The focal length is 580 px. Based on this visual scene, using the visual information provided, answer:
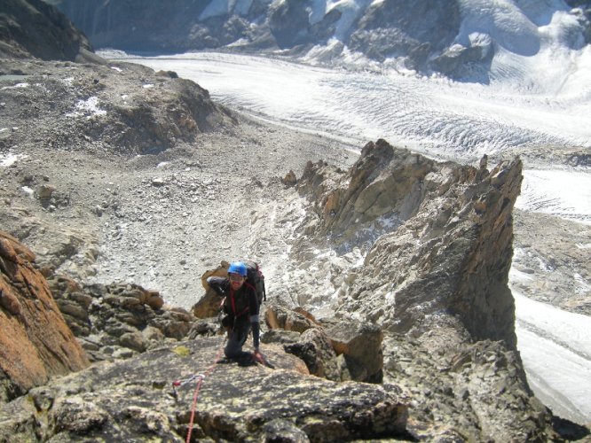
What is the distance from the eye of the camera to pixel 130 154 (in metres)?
30.1

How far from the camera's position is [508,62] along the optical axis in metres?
70.5

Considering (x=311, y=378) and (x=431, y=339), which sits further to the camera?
(x=431, y=339)

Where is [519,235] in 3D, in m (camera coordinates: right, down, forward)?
(11.96, 0.73, 31.05)

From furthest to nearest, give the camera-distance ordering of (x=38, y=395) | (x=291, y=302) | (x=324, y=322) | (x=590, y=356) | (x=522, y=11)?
(x=522, y=11)
(x=590, y=356)
(x=291, y=302)
(x=324, y=322)
(x=38, y=395)

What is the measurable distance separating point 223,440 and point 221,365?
1437 millimetres

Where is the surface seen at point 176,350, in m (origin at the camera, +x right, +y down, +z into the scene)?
(-1.45, 1.57, 7.07)

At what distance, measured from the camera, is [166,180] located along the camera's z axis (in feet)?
91.6

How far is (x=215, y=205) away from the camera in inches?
1054

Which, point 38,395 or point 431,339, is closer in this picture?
point 38,395

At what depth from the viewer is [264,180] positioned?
30078 millimetres

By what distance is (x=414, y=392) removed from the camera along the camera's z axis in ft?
29.6

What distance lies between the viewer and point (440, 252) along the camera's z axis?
50.0 feet

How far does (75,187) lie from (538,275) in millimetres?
21366

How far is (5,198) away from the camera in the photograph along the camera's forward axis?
22234 millimetres

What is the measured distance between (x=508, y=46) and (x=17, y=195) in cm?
6596

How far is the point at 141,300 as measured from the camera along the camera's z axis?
11.0 metres

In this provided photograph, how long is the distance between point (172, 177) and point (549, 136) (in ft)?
117

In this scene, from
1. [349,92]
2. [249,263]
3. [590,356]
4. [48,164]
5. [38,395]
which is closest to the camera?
[38,395]

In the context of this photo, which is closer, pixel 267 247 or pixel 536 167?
pixel 267 247

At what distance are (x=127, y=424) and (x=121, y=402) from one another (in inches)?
15.9

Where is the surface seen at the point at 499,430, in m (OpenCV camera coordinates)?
(2.91, 2.98, 8.30)

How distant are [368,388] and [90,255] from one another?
17887mm
